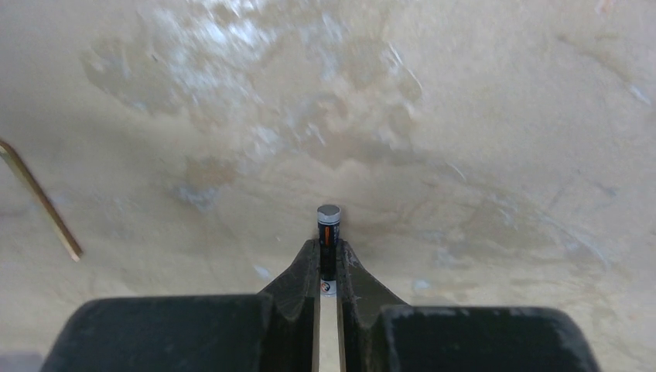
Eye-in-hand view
Question: The thin hex key: still ahead of the fingertips after they advance 5cm in the direction they face? Yes or no?
Answer: no

Question: gripper to the thin hex key: go left or go right? Tell me briefly.
Answer: That's left.

